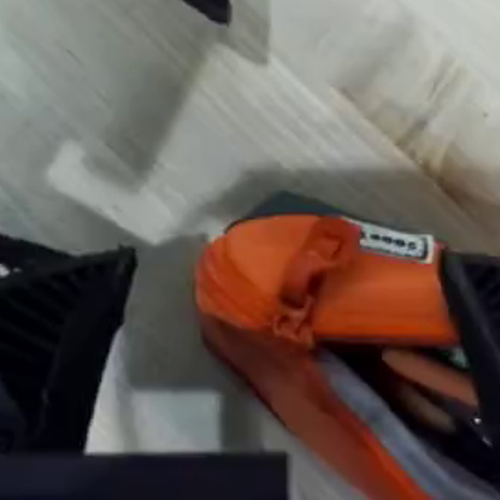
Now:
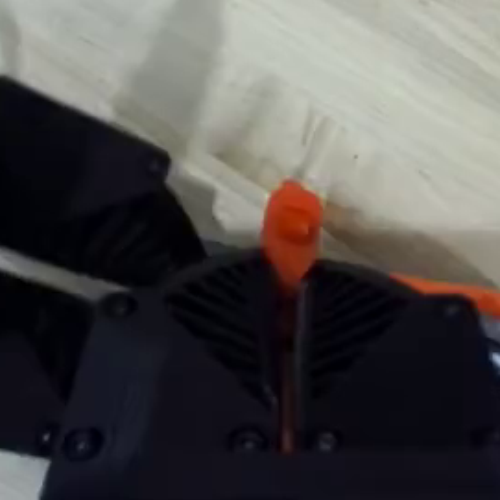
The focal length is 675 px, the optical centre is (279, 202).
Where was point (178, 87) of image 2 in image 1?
[313, 13]
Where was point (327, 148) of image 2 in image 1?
[456, 100]
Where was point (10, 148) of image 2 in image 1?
moved
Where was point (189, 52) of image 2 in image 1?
out of view
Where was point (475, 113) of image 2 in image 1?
out of view
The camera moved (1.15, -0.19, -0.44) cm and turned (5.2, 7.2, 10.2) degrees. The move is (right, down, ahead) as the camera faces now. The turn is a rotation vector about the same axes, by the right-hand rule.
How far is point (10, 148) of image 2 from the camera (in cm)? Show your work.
Match in image 1: it moved, so can't triangulate
Estimated depth ≈ 15.7 cm
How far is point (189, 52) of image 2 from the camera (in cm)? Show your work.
Match in image 1: out of view, so can't triangulate
Estimated depth ≈ 31.4 cm
